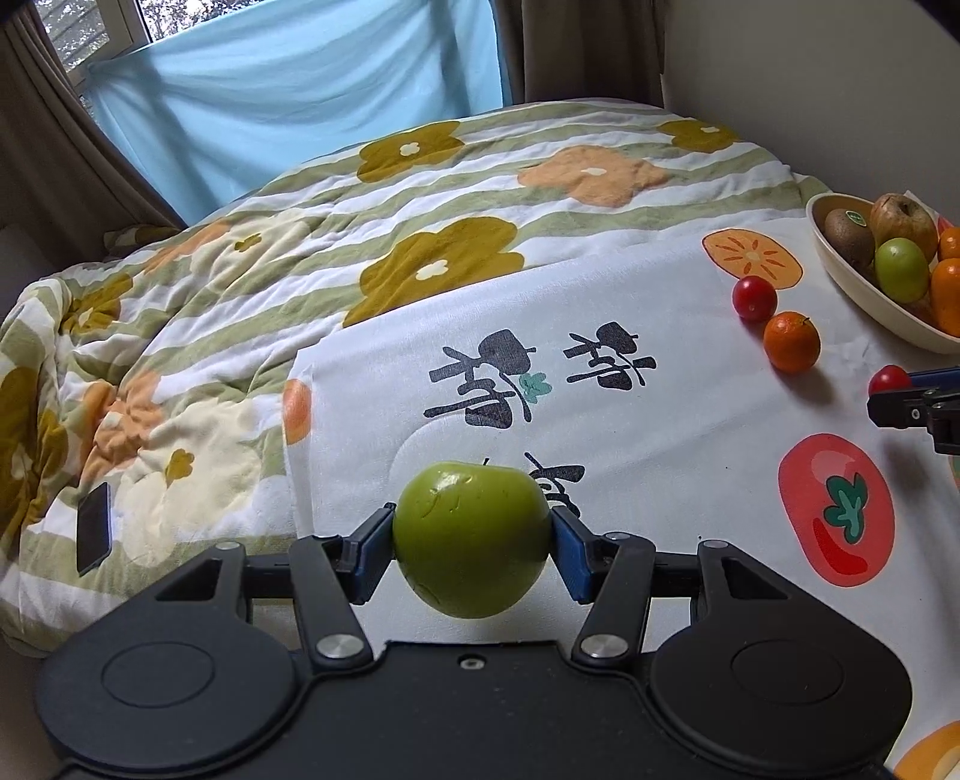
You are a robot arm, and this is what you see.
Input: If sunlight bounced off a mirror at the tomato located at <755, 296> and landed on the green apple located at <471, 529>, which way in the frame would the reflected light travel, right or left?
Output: left
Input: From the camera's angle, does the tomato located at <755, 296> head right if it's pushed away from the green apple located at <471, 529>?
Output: yes
